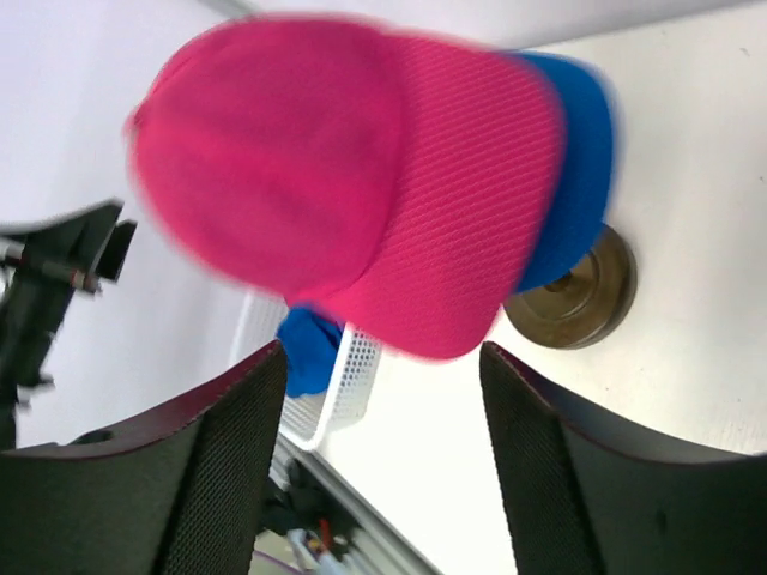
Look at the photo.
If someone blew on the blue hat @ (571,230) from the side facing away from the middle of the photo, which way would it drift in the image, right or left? Left
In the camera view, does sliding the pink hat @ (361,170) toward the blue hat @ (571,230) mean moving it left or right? Right
